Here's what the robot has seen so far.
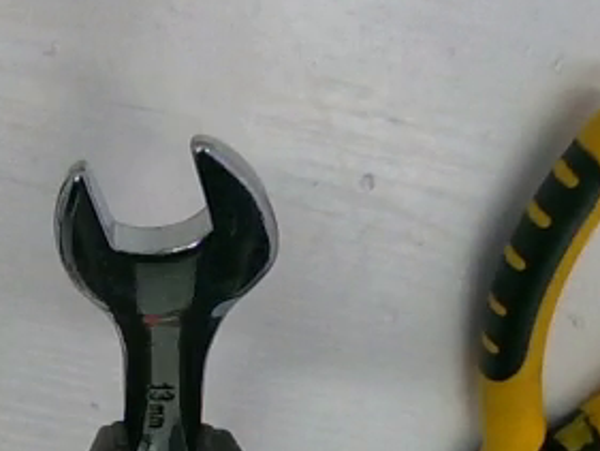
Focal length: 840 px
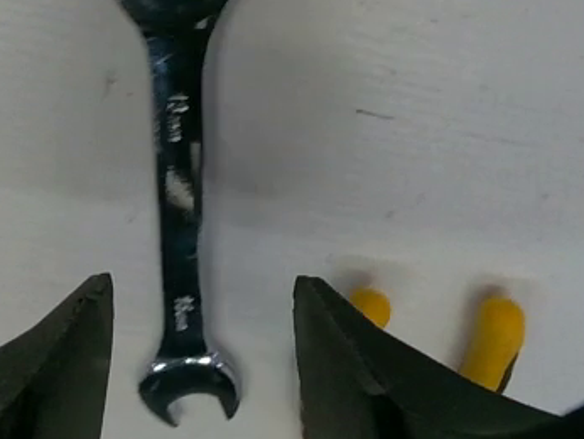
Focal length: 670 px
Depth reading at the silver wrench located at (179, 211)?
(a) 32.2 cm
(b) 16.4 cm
(b) 16.4 cm
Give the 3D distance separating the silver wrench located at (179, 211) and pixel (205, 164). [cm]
1.4 cm.
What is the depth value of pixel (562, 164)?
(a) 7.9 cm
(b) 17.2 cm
(b) 17.2 cm
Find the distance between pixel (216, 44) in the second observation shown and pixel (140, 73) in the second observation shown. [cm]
1.9 cm.
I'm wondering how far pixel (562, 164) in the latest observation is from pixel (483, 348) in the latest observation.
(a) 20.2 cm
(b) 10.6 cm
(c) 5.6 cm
(c) 5.6 cm
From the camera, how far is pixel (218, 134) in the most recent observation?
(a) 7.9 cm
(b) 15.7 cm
(b) 15.7 cm
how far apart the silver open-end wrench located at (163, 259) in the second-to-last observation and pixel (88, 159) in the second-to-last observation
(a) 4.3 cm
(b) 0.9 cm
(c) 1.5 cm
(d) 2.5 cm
(a) 4.3 cm
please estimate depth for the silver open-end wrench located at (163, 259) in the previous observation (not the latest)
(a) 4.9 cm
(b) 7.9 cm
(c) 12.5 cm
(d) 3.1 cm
(c) 12.5 cm
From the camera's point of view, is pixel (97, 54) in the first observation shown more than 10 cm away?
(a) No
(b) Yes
(b) Yes
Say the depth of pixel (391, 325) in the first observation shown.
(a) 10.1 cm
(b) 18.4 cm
(b) 18.4 cm
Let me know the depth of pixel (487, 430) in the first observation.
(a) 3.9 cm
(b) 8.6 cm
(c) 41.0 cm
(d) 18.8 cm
(d) 18.8 cm
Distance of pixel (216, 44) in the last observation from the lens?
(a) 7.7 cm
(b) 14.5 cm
(b) 14.5 cm
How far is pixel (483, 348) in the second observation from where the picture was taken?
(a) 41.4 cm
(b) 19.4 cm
(b) 19.4 cm
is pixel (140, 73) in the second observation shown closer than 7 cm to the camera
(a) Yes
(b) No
(b) No
